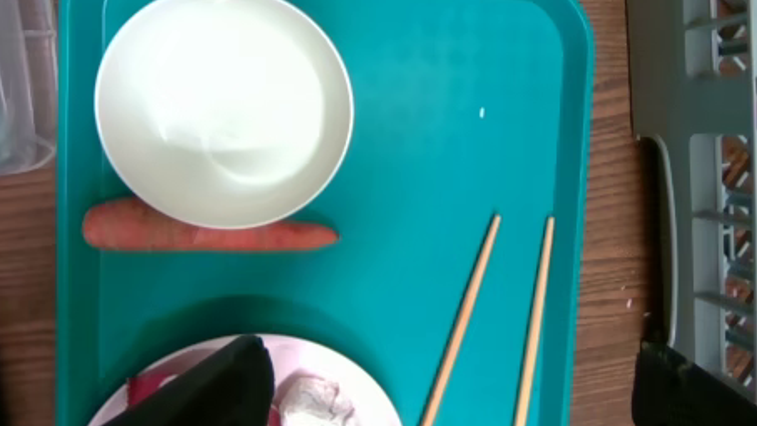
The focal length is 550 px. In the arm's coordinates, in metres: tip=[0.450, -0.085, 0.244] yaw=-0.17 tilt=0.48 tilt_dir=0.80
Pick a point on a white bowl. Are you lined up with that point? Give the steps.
White bowl: pixel (224, 92)
Where the gripper would land: (338, 202)
Offset right in the picture ≈ -0.063 m
Offset up in the picture ≈ 0.063 m
Picture right, in the arm's axes = (cos(yaw), sin(yaw)) = (cos(-0.17), sin(-0.17)) = (0.986, -0.169)
Picture up, in the arm's axes = (-sin(yaw), cos(yaw)) = (0.169, 0.986)
Move = offset right · picture right + offset up · picture up = -0.063 · (0.986, -0.169) + 0.063 · (0.169, 0.986) = (-0.051, 0.073) m
Goal = tip + move = (0.450, -0.085) + (-0.051, 0.073) = (0.399, -0.012) m
Length of the move = √((-0.051)² + 0.073²) = 0.089 m
Lined up (within 0.02 m)? 0.089 ≥ 0.02, so no
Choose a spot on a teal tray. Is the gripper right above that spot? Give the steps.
Teal tray: pixel (462, 37)
Where the gripper would land: (338, 202)
Offset right in the picture ≈ 0.076 m
Offset up in the picture ≈ 0.103 m
Picture right, in the arm's axes = (cos(yaw), sin(yaw)) = (cos(-0.17), sin(-0.17)) = (0.986, -0.169)
Picture up, in the arm's axes = (-sin(yaw), cos(yaw)) = (0.169, 0.986)
Move = offset right · picture right + offset up · picture up = 0.076 · (0.986, -0.169) + 0.103 · (0.169, 0.986) = (0.092, 0.089) m
Goal = tip + move = (0.450, -0.085) + (0.092, 0.089) = (0.542, 0.004) m
Length of the move = √(0.092² + 0.089²) = 0.128 m
Lined up (within 0.02 m)? 0.128 ≥ 0.02, so no
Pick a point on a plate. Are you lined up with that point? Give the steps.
Plate: pixel (303, 356)
Where the gripper would land: (338, 202)
Offset right in the picture ≈ -0.021 m
Offset up in the picture ≈ -0.088 m
Picture right, in the arm's axes = (cos(yaw), sin(yaw)) = (cos(-0.17), sin(-0.17)) = (0.986, -0.169)
Picture up, in the arm's axes = (-sin(yaw), cos(yaw)) = (0.169, 0.986)
Move = offset right · picture right + offset up · picture up = -0.021 · (0.986, -0.169) + (-0.088) · (0.169, 0.986) = (-0.036, -0.083) m
Goal = tip + move = (0.450, -0.085) + (-0.036, -0.083) = (0.414, -0.168) m
Length of the move = √((-0.036)² + (-0.083)²) = 0.090 m
Lined up (within 0.02 m)? 0.090 ≥ 0.02, so no
